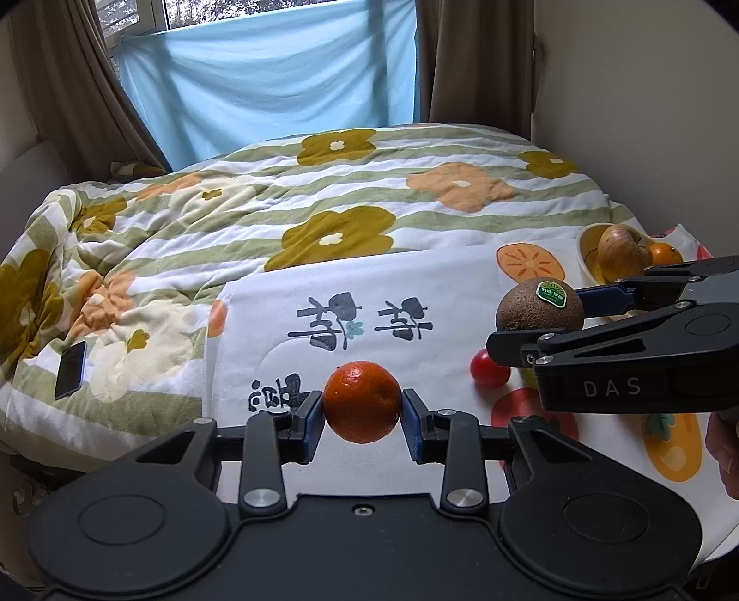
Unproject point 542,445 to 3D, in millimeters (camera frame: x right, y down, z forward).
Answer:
(52, 37, 86)

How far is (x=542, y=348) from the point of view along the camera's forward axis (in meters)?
0.126

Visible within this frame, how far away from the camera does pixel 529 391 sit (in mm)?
253

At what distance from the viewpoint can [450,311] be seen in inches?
12.49

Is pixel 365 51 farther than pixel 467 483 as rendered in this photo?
Yes

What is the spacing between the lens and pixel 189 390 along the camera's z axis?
476 millimetres

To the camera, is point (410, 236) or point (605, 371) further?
point (410, 236)

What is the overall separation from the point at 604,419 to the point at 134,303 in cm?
83.1

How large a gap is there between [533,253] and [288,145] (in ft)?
3.279

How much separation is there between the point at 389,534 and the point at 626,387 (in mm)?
80

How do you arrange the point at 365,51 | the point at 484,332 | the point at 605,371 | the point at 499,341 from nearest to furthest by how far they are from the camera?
the point at 605,371 → the point at 499,341 → the point at 484,332 → the point at 365,51

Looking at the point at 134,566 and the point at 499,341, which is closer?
the point at 134,566

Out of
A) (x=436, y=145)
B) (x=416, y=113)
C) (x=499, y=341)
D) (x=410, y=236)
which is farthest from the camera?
(x=416, y=113)

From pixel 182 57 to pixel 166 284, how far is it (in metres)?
1.105

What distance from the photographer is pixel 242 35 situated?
3.211 ft

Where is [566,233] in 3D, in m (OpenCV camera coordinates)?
(0.466, -0.201, 0.676)

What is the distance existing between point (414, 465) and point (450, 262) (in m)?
0.223

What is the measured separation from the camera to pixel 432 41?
104.9 cm

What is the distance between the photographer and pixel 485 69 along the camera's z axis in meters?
1.104

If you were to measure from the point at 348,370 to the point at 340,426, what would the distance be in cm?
2.3

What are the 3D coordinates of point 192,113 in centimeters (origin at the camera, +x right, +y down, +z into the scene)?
(-74.5, -90.7, 116.9)

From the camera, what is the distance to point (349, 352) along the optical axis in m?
0.293

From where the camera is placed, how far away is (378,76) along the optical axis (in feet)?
4.070
